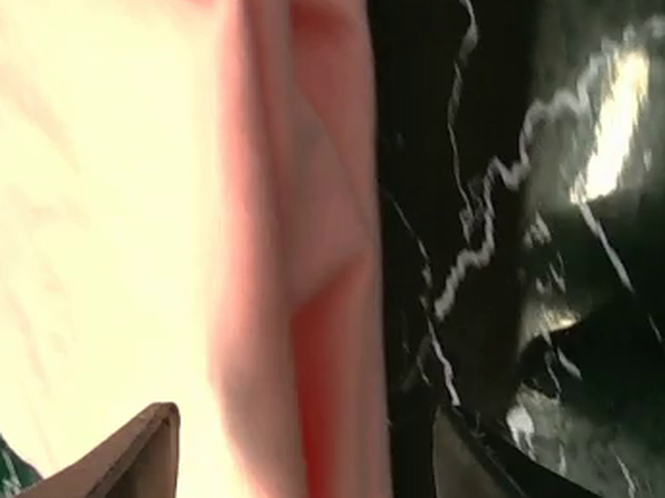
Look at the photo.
1. what is distance of the surface at 245,281 to the camera
about 13.3 centimetres
2. The surface at 43,174 and the surface at 164,412: which one is nearer to the camera?
the surface at 164,412
3. Given the surface at 164,452 and the surface at 70,220, return the one farther from the camera.
the surface at 70,220
4. Distance of the surface at 296,260 from the lens?
about 13.9 centimetres
5. Quick one: depth of the surface at 517,10?
about 13.1 centimetres
